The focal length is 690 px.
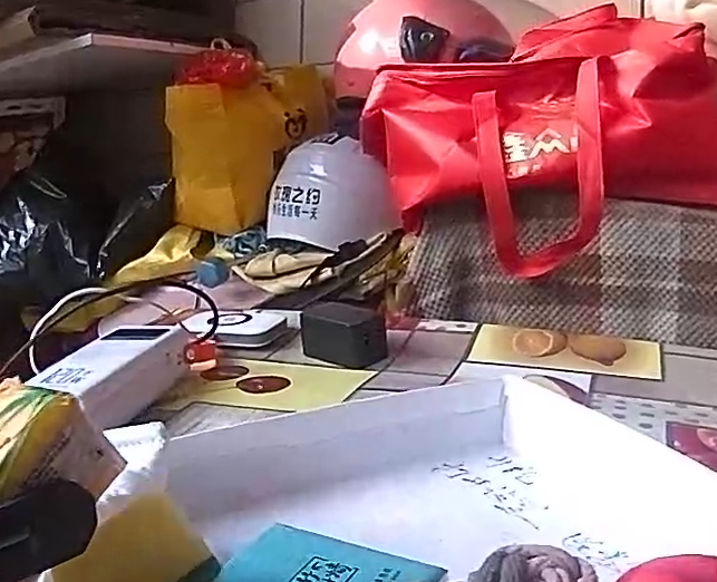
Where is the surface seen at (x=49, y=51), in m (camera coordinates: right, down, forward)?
(-0.388, -0.330, 0.789)

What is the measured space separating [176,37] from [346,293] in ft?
1.60

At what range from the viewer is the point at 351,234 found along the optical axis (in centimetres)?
89.3

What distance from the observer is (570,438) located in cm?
32.8

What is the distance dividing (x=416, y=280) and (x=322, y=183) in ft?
0.69

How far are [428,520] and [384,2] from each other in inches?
29.99

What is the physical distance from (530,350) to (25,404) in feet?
1.48

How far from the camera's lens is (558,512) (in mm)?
300

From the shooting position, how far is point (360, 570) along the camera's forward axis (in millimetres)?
213

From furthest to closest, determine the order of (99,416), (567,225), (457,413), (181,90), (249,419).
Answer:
(181,90), (567,225), (249,419), (99,416), (457,413)

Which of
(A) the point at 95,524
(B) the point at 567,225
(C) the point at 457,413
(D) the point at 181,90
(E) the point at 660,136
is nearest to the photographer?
(A) the point at 95,524

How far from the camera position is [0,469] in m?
0.14

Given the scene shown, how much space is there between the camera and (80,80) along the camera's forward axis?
1034 mm

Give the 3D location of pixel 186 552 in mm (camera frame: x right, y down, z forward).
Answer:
(-45, 64, 162)

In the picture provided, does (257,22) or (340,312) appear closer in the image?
(340,312)

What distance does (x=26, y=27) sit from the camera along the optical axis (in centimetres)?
72.1

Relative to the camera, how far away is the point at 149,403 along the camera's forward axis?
1.526 feet

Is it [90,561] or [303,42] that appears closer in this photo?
[90,561]

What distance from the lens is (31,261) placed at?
953 millimetres

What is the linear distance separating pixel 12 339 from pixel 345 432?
97.8 cm

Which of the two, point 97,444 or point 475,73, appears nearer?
point 97,444

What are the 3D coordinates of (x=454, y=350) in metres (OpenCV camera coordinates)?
(0.077, 0.048, 0.555)

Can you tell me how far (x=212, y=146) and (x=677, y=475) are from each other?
787 mm
